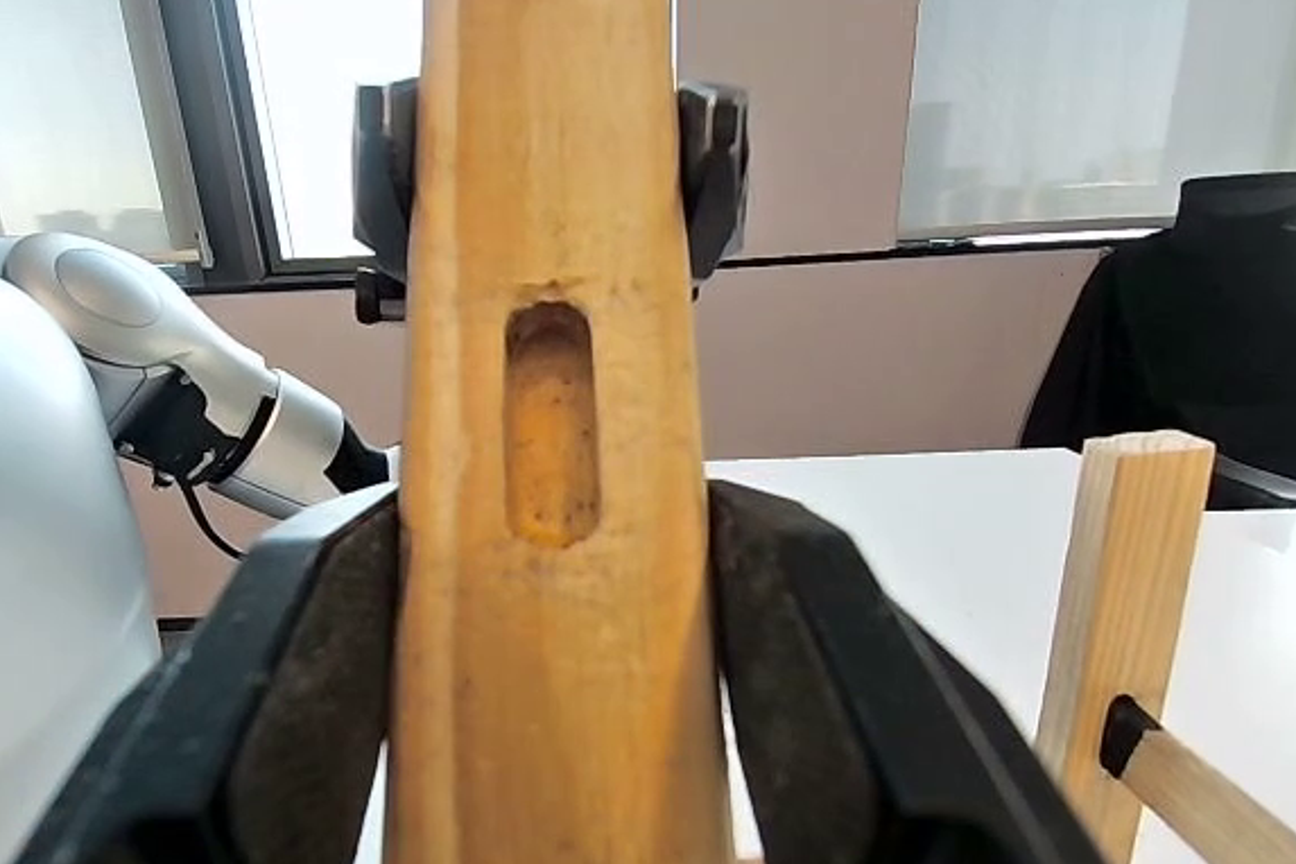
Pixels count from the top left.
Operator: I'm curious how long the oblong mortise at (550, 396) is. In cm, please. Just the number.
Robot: 3.4
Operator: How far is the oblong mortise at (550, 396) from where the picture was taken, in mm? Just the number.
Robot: 94
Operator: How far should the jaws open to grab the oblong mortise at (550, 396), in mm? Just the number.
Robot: 12
